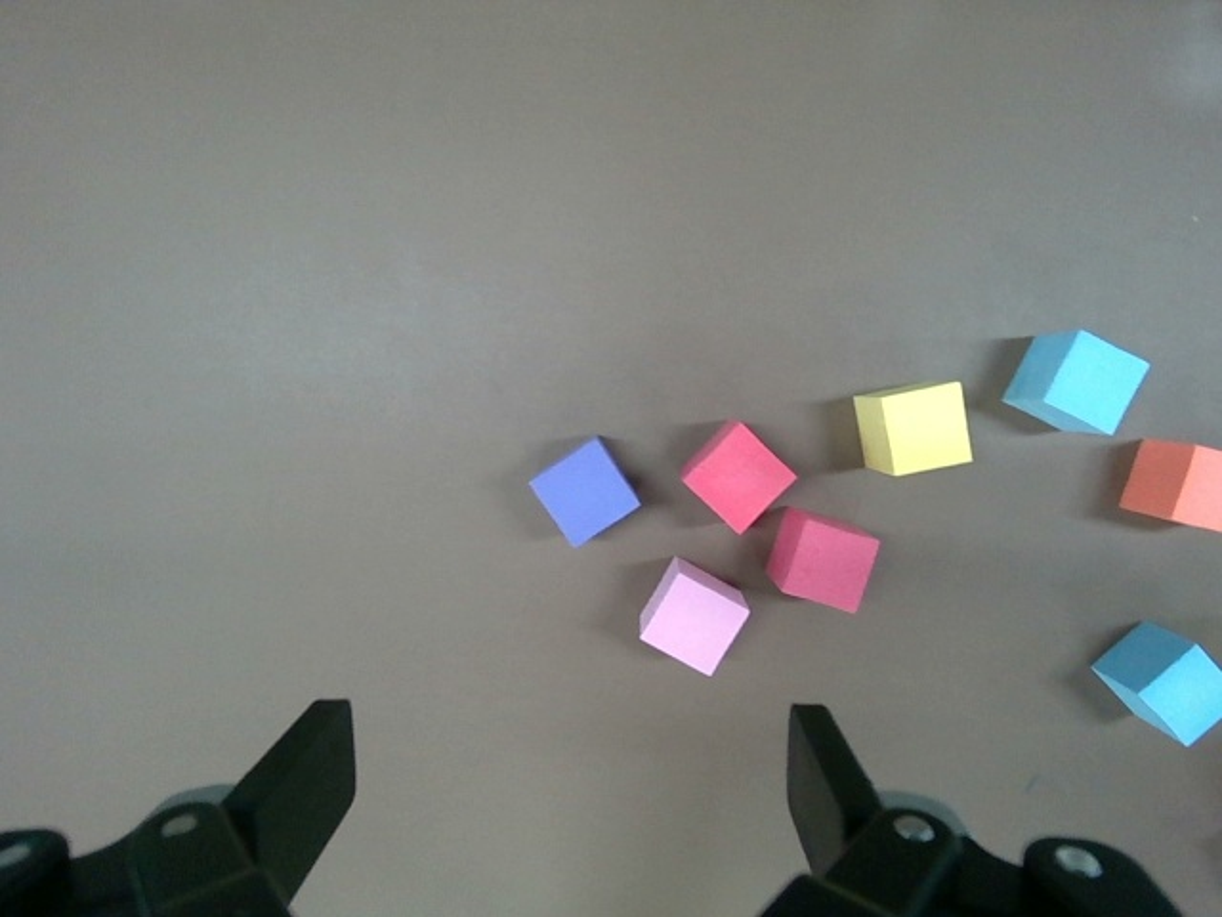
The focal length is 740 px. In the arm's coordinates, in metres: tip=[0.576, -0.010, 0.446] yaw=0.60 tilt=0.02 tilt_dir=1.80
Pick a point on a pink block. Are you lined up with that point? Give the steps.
Pink block: at (694, 616)
Spot straight below the gripper: (600, 516)
Offset right in the picture ≈ 0.070 m
Offset up in the picture ≈ -0.079 m
Picture right, in the arm's axes = (cos(yaw), sin(yaw)) = (cos(0.60), sin(0.60)) = (0.825, 0.565)
Picture up, in the arm's axes = (-sin(yaw), cos(yaw)) = (-0.565, 0.825)
Move = offset right × picture right + offset up × picture up = 0.070 × (0.825, 0.565) + (-0.079) × (-0.565, 0.825) = (0.102, -0.026) m
Target = tip + move = (0.576, -0.010) + (0.102, -0.026) = (0.678, -0.036) m
Length of the move = √(0.102² + (-0.026)²) = 0.105 m
Lined up (within 0.02 m)? 0.105 ≥ 0.02, so no
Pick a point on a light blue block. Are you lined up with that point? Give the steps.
Light blue block: at (583, 491)
Spot straight below the gripper: (600, 516)
Offset right in the picture ≈ -0.013 m
Offset up in the picture ≈ 0.018 m
Picture right, in the arm's axes = (cos(yaw), sin(yaw)) = (cos(0.60), sin(0.60)) = (0.825, 0.565)
Picture up, in the arm's axes = (-sin(yaw), cos(yaw)) = (-0.565, 0.825)
Move = offset right × picture right + offset up × picture up = -0.013 × (0.825, 0.565) + 0.018 × (-0.565, 0.825) = (-0.021, 0.008) m
Target = tip + move = (0.576, -0.010) + (-0.021, 0.008) = (0.555, -0.002) m
Length of the move = √((-0.021)² + 0.008²) = 0.022 m
Lined up (within 0.02 m)? 0.022 ≥ 0.02, so no
